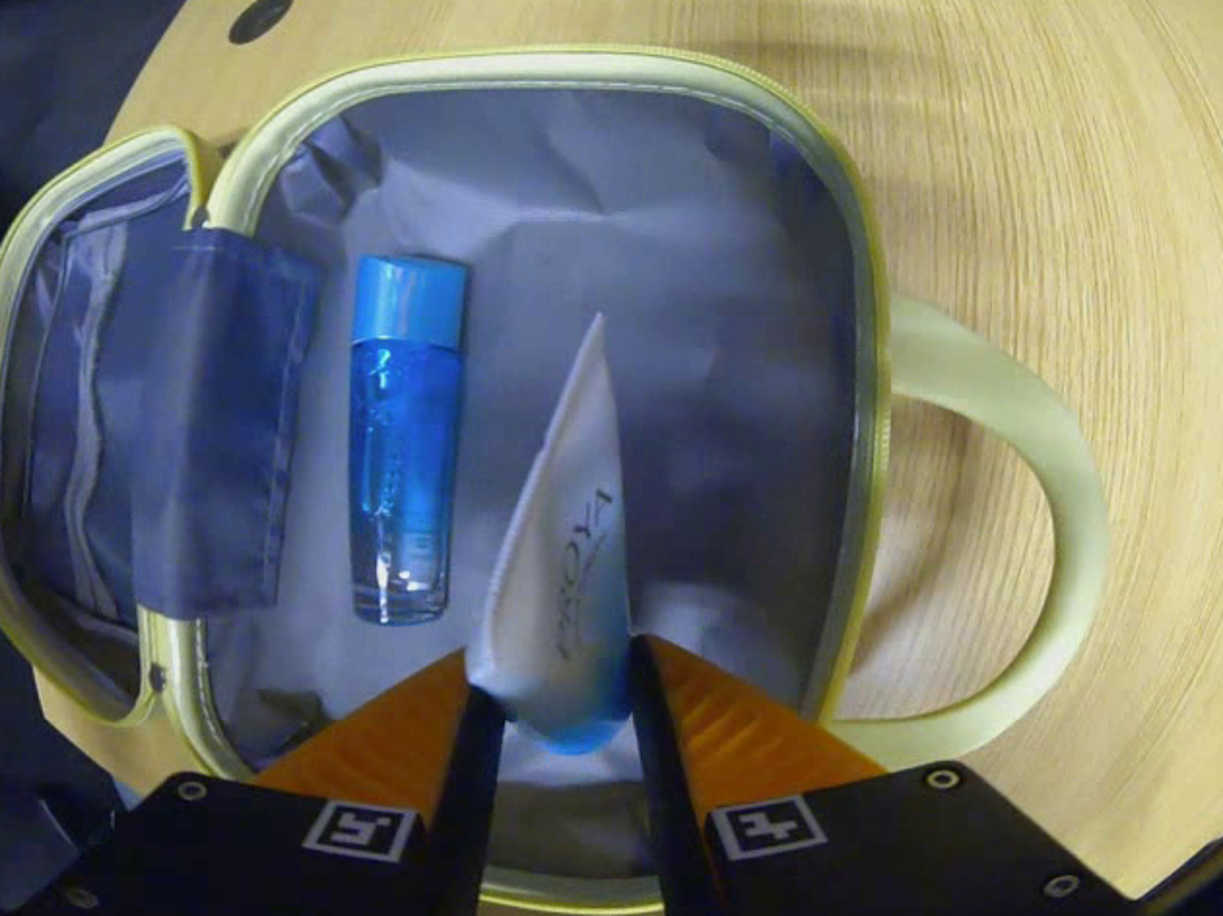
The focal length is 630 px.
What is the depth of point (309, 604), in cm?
22.0
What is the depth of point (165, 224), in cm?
25.1
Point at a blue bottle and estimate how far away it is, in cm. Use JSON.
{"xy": [406, 307], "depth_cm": 20.9}
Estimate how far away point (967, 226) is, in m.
0.184
